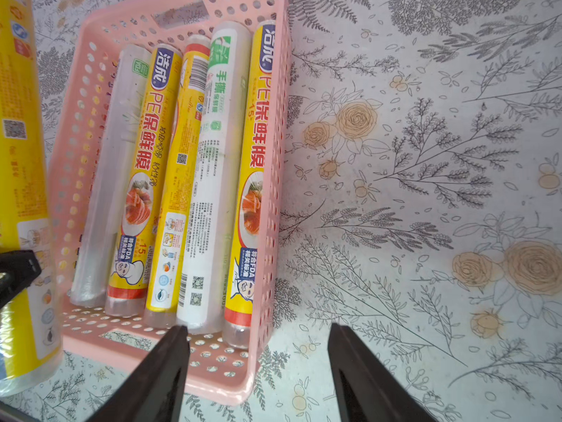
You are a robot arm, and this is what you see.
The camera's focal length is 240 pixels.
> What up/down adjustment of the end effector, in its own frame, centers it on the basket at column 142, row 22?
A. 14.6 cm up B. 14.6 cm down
A. 14.6 cm up
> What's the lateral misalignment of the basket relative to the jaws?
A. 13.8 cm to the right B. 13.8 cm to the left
B. 13.8 cm to the left
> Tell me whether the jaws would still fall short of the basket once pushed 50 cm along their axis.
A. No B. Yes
A. No
